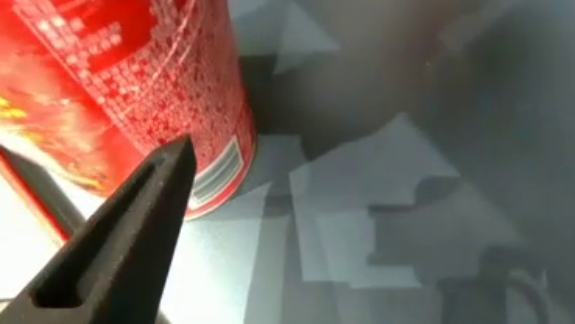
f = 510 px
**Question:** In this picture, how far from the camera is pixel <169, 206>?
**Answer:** 10.9 centimetres

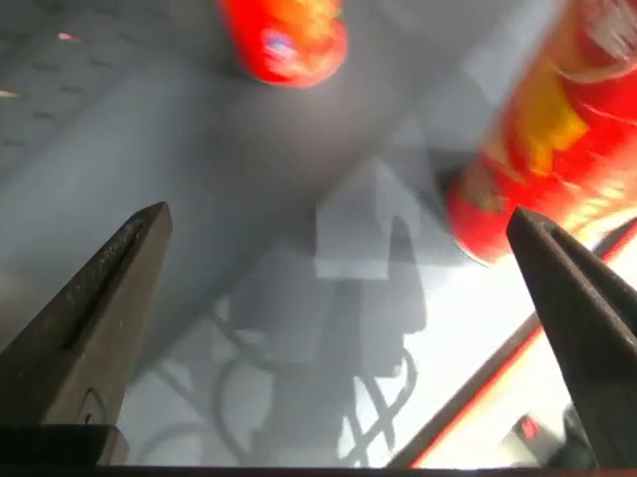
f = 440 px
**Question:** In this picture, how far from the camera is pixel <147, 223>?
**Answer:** 11.3 centimetres

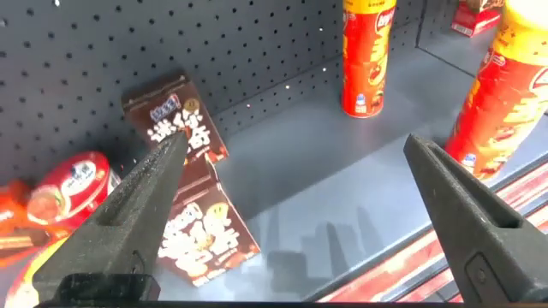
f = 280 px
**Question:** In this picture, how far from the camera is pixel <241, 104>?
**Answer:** 46.3 centimetres

